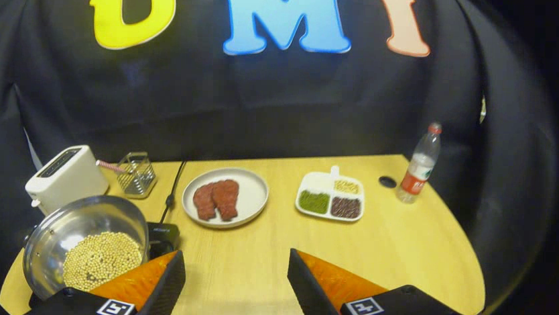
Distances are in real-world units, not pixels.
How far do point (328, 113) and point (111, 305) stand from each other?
0.650 metres

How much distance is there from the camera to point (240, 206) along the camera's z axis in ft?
1.557

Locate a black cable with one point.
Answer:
(173,184)

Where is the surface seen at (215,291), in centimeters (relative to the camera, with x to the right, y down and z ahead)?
(-9.5, 25.4, 28.4)

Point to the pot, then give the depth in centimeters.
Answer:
[74,228], 23.0 centimeters

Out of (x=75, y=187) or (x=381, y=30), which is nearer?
(x=75, y=187)

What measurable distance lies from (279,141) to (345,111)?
22.8 cm

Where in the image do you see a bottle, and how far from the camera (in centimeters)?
[419,164], 42.7 centimeters

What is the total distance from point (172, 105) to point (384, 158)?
705 mm

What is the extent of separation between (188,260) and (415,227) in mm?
497

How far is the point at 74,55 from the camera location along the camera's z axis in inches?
15.07

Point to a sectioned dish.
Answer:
[330,195]

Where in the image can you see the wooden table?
(409, 254)

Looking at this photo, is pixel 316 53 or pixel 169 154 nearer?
pixel 316 53

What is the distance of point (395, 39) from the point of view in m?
0.504

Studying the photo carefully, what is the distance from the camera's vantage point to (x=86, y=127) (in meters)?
0.506

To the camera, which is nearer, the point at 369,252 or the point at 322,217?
the point at 369,252

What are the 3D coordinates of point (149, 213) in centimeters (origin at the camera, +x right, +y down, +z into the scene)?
(-30.4, 15.3, 42.8)

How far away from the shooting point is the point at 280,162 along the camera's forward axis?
66.3 centimetres

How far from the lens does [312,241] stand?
15.47 inches

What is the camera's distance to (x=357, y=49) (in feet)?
1.720

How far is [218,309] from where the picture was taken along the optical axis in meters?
0.250
